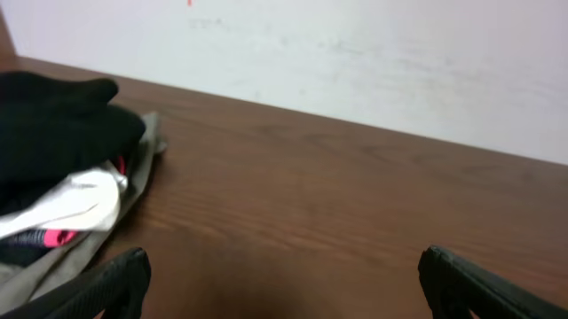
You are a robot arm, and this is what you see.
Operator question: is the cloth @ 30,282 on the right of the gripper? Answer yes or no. no
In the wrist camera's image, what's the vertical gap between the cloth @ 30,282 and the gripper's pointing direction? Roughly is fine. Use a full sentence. In the end effector frame, the vertical misalignment between the approach axis and the cloth @ 30,282 is 10cm down.
